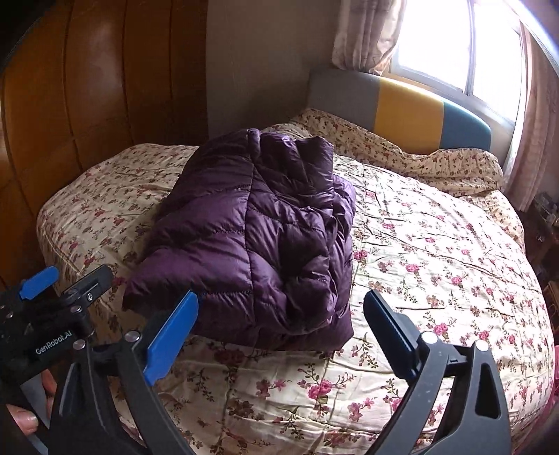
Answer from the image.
Input: Find out if the spot at column 421, row 176 is farther than 1400 mm from the camera
(Y/N)
Output: N.
Input: For this image, is the pillow seen at column 436, row 161 less than 2000 mm away from the camera? (Y/N)
Output: Y.
Input: Find the depth of the spot at column 191, row 177. (Unit: mm) Roughly is fine.
Output: 261 mm.
Input: For the spot at column 159, row 263 and the spot at column 173, row 317, whose distance to the camera is larger?
Output: The spot at column 159, row 263.
Input: I want to know how far the pillow seen at column 436, row 161 is from the spot at column 254, row 414. (Unit: mm) Roughly is fine.
Output: 1205 mm.
Input: Tell me if the spot at column 205, row 362 is beyond 240 mm from the camera. (Y/N)
Output: N.
Input: Say whether the spot at column 421, row 265 is located less than 600 mm from the camera that shot this. (Y/N)
Output: Y.
Input: does the spot at column 254, row 414 exceed 300 mm in distance from the camera
(Y/N)
Output: N.
